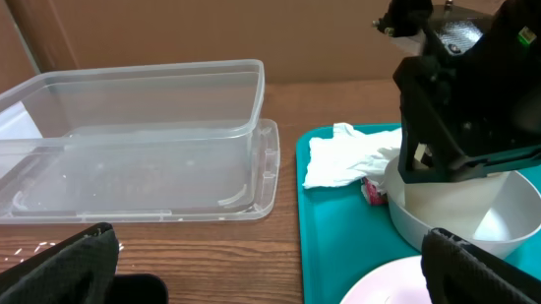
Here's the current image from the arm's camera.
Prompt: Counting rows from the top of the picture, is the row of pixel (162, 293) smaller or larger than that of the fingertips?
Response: larger

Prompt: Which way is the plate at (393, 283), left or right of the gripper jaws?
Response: right

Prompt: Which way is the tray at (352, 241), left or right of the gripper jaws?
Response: right

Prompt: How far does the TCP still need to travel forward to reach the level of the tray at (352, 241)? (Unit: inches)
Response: ~5.6 in

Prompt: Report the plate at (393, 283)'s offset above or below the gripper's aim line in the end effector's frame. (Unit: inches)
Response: 5.2 in down

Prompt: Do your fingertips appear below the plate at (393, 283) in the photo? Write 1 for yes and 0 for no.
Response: 0

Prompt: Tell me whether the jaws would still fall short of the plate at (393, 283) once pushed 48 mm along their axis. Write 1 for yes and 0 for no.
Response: 1

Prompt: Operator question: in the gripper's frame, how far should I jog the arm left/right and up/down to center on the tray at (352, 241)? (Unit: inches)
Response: 2.9 in right / 5.8 in down

